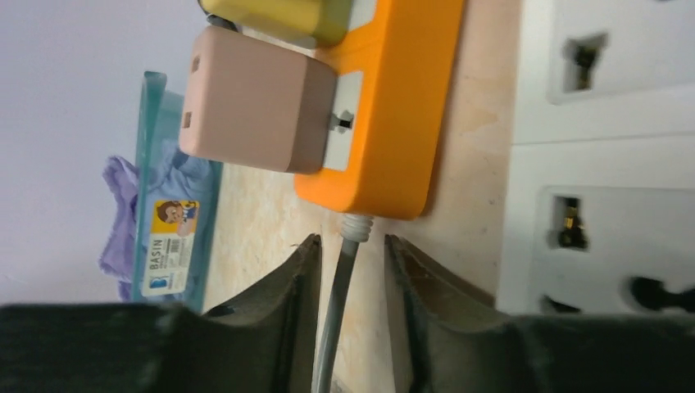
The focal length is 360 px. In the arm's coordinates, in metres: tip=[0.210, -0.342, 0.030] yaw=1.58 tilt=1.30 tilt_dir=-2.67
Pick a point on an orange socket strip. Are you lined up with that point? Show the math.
Orange socket strip: pixel (399, 48)
Going straight down, the gripper lands at: (385, 243)
Offset right in the picture ≈ 0.049 m
Offset up in the picture ≈ 0.060 m
Picture right, in the arm's axes = (cos(yaw), sin(yaw)) = (cos(1.58), sin(1.58)) = (-0.009, 1.000)
Picture up, in the arm's axes = (-sin(yaw), cos(yaw)) = (-1.000, -0.009)
Move = offset right * picture right + offset up * picture up = 0.049 * (-0.009, 1.000) + 0.060 * (-1.000, -0.009) = (-0.060, 0.048) m
Goal = tip + move = (0.210, -0.342) + (-0.060, 0.048) = (0.150, -0.294) m
Length of the move = sqrt((-0.060)^2 + 0.048^2) = 0.077 m
Lined up (within 0.02 m)? 0.077 >= 0.02, so no
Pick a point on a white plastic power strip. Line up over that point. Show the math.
White plastic power strip: pixel (604, 146)
Going straight down, the gripper lands at: (385, 243)
Offset right in the picture ≈ 0.089 m
Offset up in the picture ≈ 0.021 m
Picture right, in the arm's axes = (cos(yaw), sin(yaw)) = (cos(1.58), sin(1.58)) = (-0.009, 1.000)
Picture up, in the arm's axes = (-sin(yaw), cos(yaw)) = (-1.000, -0.009)
Move = offset right * picture right + offset up * picture up = 0.089 * (-0.009, 1.000) + 0.021 * (-1.000, -0.009) = (-0.022, 0.089) m
Goal = tip + move = (0.210, -0.342) + (-0.022, 0.089) = (0.188, -0.253) m
Length of the move = sqrt((-0.022)^2 + 0.089^2) = 0.092 m
Lined up to begin with (within 0.02 m)? 0.092 >= 0.02, so no
